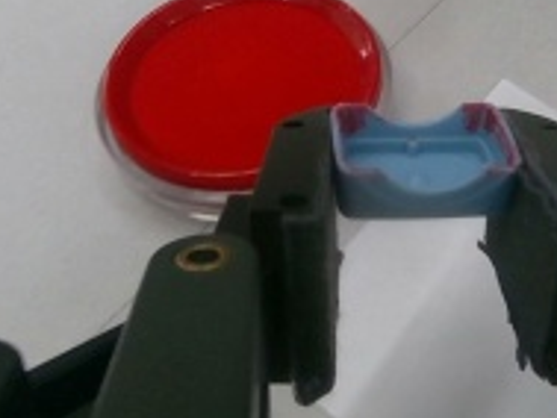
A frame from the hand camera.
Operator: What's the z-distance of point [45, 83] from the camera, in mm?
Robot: 208mm
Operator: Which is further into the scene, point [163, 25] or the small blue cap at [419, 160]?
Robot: point [163, 25]
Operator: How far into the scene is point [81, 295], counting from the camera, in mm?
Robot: 164mm
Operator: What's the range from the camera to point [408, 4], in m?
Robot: 0.206m
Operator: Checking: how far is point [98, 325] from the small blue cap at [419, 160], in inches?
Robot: 4.1in
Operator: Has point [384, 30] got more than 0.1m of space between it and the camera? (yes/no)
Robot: yes
